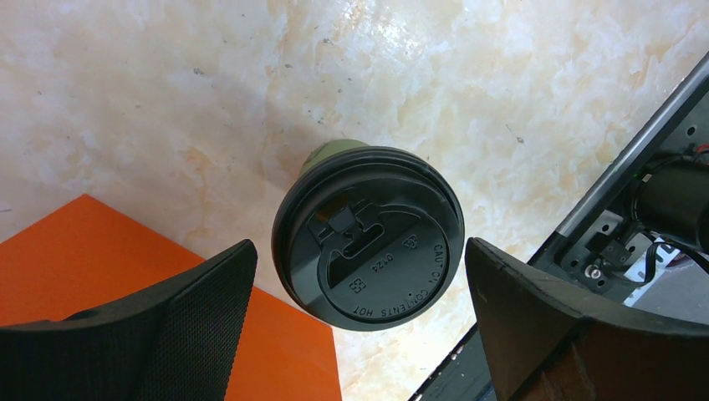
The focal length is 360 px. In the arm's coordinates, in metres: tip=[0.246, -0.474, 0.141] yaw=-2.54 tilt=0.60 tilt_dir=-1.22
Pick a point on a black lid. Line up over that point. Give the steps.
Black lid: pixel (368, 242)
Going straight down, the gripper lands at: (360, 247)
Gap right in the image: about 0.002 m
Gap up in the image: about 0.005 m
Image right, in the arm's axes = (cos(yaw), sin(yaw)) = (cos(-2.54), sin(-2.54)) = (-0.824, -0.566)
Image up, in the arm's axes = (-sin(yaw), cos(yaw)) = (0.566, -0.824)
Move = gap right * image right + gap up * image up = 0.002 * (-0.824, -0.566) + 0.005 * (0.566, -0.824) = (0.001, -0.005) m
Goal = tip + move = (0.246, -0.474) + (0.001, -0.005) = (0.247, -0.479) m
Length of the move = sqrt(0.001^2 + (-0.005)^2) = 0.005 m
Lined up before moving (within 0.02 m)? 0.005 < 0.02, so yes
